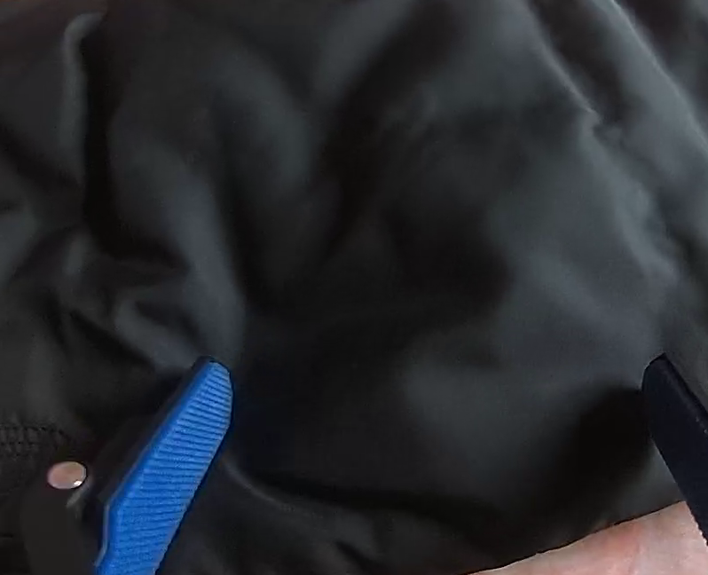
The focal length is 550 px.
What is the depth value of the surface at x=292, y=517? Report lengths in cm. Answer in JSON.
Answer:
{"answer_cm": 10.6}
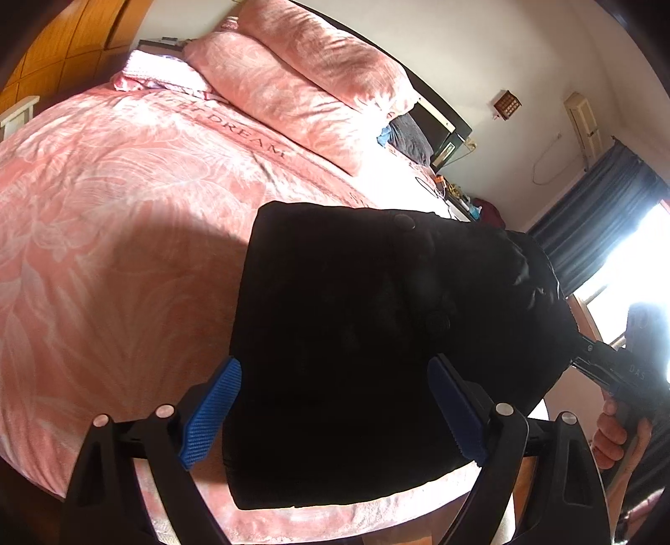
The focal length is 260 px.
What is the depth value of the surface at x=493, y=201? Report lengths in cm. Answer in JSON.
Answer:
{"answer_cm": 216.2}
